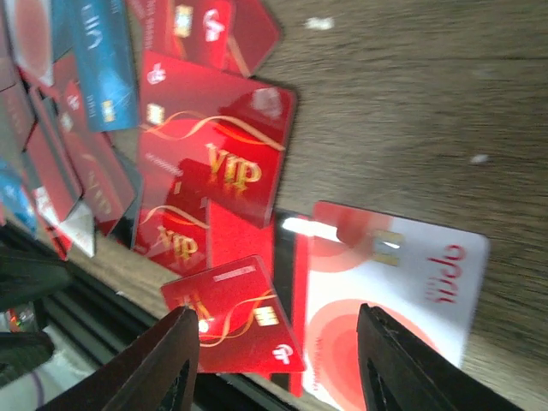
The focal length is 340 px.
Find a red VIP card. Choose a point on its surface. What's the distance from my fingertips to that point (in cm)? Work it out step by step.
Where the fingertips would meet: pixel (277, 326), depth ≈ 9.5 cm
Red VIP card: pixel (246, 334), depth ≈ 15.8 cm
Ahead = object depth − fingertip depth = 15.8 − 9.5 = 6.3 cm
Right of the fingertips ≈ -1.4 cm
Down from the fingertips ≈ 2.7 cm
Total distance = √(ahead² + right² + down²) = √(6.3² + (-1.4)² + 2.7²) = 7.0 cm
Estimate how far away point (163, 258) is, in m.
0.18
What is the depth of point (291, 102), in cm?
11.3
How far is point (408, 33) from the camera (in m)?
0.09
